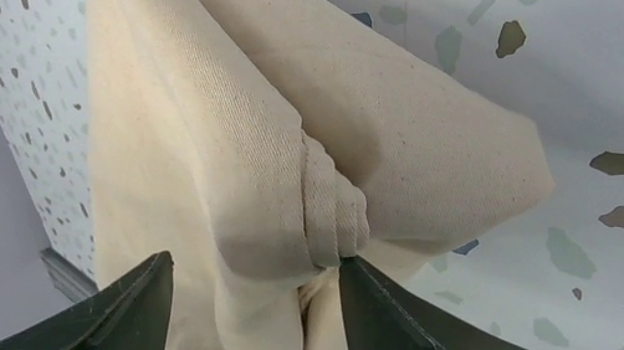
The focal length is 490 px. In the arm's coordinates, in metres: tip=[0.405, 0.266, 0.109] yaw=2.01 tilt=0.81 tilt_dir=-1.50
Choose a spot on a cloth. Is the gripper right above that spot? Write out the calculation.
Cloth: at (270, 142)
Going straight down, the gripper lands at: (255, 263)
Error right in the picture ≈ -0.002 m
Error up in the picture ≈ 0.038 m
Picture right, in the arm's axes = (cos(yaw), sin(yaw)) = (cos(2.01), sin(2.01)) = (-0.425, 0.905)
Picture up, in the arm's axes = (-sin(yaw), cos(yaw)) = (-0.905, -0.425)
Move = error right × picture right + error up × picture up = -0.002 × (-0.425, 0.905) + 0.038 × (-0.905, -0.425) = (-0.034, -0.018) m
Goal = tip + move = (0.405, 0.266) + (-0.034, -0.018) = (0.371, 0.248) m
Length of the move = √((-0.034)² + (-0.018)²) = 0.038 m
Lined up (within 0.02 m)? 0.038 ≥ 0.02, so no
